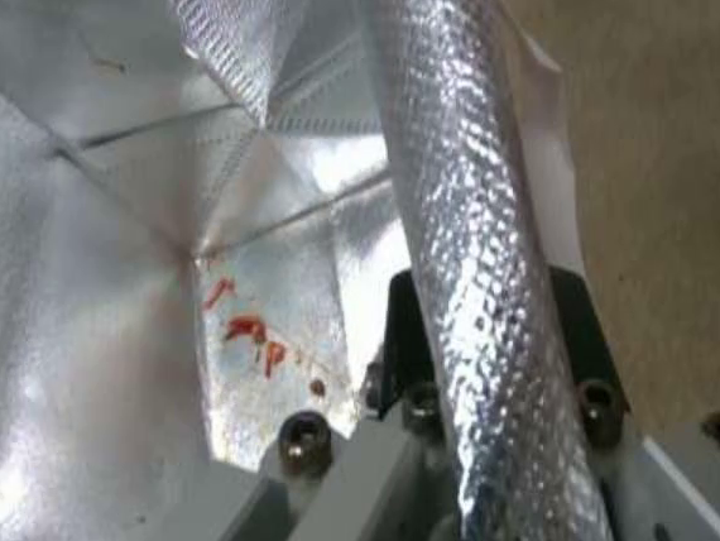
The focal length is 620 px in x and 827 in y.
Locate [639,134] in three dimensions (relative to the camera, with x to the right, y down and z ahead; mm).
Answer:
(332, -120, 688)

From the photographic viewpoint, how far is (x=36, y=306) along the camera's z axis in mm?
271

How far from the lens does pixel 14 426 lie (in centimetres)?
25.7

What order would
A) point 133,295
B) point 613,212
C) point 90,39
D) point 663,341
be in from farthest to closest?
point 613,212, point 663,341, point 133,295, point 90,39

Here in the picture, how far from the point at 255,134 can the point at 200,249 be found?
0.066 metres

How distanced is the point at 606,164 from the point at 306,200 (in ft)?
1.607

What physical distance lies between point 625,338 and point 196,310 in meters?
0.421

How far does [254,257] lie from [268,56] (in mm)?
92

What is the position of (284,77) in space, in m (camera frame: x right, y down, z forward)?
(-0.031, -0.060, 0.259)

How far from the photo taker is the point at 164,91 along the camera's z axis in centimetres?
26.4

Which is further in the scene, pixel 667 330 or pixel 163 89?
pixel 667 330

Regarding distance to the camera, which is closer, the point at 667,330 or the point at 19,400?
the point at 19,400

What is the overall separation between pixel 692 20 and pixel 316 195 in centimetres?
67.2

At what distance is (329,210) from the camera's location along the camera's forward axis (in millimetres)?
305

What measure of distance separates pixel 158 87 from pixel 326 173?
81 millimetres

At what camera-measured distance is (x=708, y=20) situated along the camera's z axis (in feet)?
2.430

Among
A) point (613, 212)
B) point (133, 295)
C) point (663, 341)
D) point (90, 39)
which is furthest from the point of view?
point (613, 212)

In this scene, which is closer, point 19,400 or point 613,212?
point 19,400

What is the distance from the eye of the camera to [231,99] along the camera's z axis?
0.269m

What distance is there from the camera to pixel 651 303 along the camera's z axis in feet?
1.887

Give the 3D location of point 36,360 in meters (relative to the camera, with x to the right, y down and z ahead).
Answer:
(-0.132, 0.028, 0.268)

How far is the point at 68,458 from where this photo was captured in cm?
26.6

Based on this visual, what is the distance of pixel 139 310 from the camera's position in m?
0.300
